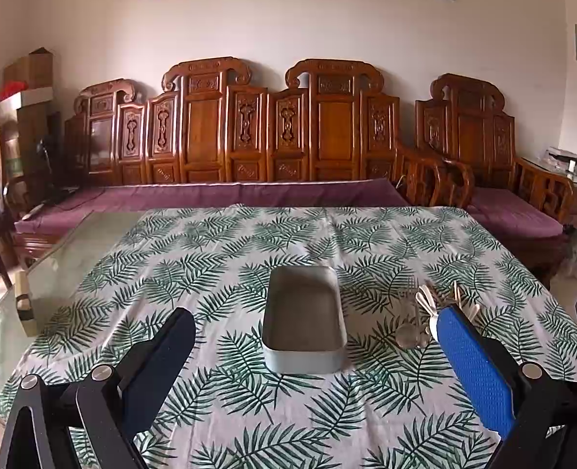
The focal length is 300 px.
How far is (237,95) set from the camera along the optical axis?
56.87 inches

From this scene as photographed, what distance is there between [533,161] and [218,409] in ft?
6.641

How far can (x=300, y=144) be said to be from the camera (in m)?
1.495

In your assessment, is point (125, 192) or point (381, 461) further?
point (125, 192)

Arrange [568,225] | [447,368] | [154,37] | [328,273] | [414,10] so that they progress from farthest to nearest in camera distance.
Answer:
[154,37]
[414,10]
[568,225]
[328,273]
[447,368]

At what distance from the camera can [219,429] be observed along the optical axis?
0.322 m

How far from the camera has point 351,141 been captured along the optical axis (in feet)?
4.853

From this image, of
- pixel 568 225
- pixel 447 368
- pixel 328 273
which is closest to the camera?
pixel 447 368

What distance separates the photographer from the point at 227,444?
30.2 cm

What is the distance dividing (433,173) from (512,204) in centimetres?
57.2

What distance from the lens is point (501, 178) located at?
1452mm

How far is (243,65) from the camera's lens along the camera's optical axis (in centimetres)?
138.7

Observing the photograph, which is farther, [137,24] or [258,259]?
[137,24]

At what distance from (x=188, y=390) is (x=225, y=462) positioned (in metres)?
0.125

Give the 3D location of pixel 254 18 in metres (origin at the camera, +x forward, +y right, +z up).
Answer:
(1.297, -0.211, 1.149)

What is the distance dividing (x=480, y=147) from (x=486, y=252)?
110.4cm

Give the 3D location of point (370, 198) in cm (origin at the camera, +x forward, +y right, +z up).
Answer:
(128.0, 35.9, 15.7)

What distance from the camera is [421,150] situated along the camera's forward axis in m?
1.330

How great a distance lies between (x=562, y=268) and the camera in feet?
3.892

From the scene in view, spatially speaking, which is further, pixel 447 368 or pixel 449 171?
pixel 449 171

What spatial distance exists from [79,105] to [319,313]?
1956 millimetres

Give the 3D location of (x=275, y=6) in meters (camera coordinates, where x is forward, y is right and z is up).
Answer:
(1.261, -0.102, 1.214)

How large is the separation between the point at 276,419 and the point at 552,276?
1.559 meters
